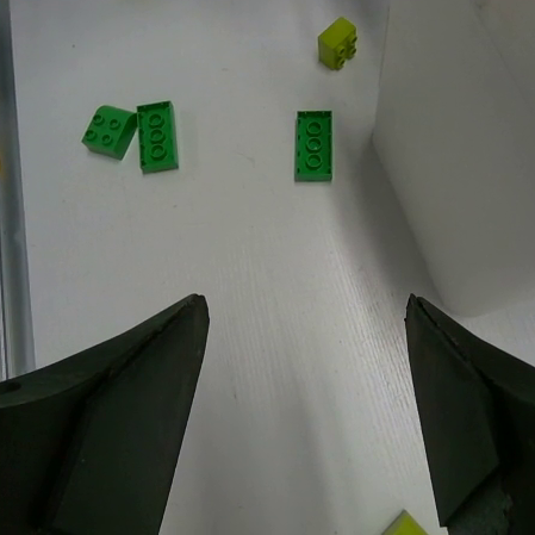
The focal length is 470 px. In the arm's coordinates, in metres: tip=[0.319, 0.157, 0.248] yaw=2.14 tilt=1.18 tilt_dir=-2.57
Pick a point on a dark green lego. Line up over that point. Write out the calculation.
Dark green lego: pixel (154, 117)
Spot straight below the gripper: (317, 362)
Offset right in the image ≈ -0.153 m
Offset up in the image ≈ 0.218 m
Image right, in the arm's axes = (cos(yaw), sin(yaw)) = (cos(2.14), sin(2.14)) = (-0.539, 0.842)
Image up, in the arm's axes = (-sin(yaw), cos(yaw)) = (-0.842, -0.539)
Move = offset right * image right + offset up * image up = -0.153 * (-0.539, 0.842) + 0.218 * (-0.842, -0.539) = (-0.101, -0.246) m
New position = tip + move = (0.319, 0.157) + (-0.101, -0.246) = (0.218, -0.089) m
Distance to move = sqrt((-0.101)^2 + (-0.246)^2) = 0.266 m
Lined up already (within 0.02 m)? 0.266 >= 0.02, so no
